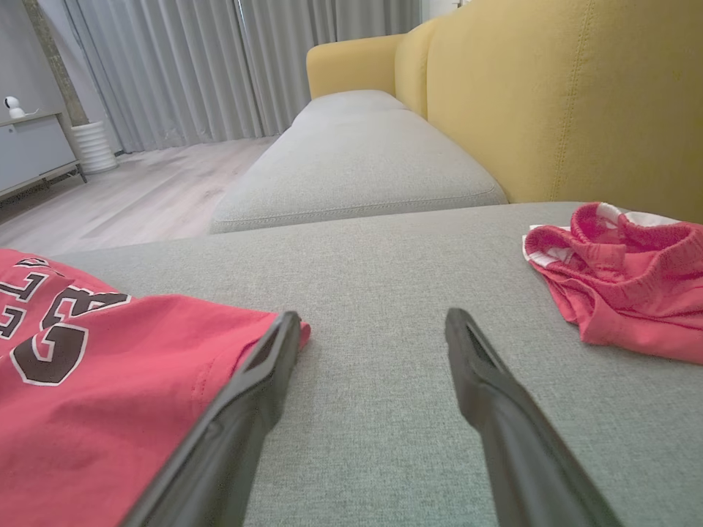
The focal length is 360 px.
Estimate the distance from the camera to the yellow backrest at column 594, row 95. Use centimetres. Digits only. 48.9
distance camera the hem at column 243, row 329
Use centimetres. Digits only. 23.9
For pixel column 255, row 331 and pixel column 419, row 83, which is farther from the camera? pixel column 419, row 83
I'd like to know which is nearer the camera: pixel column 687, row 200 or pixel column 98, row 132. pixel column 687, row 200
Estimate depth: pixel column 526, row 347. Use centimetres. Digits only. 22.1
